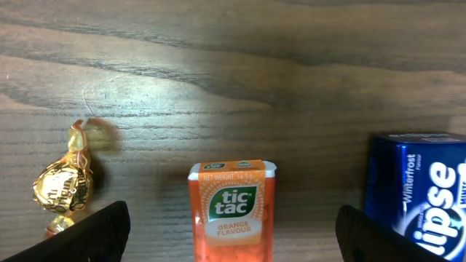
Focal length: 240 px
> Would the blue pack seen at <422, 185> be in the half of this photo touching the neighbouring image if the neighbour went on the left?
no
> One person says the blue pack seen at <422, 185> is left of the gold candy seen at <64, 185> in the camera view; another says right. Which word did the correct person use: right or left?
right
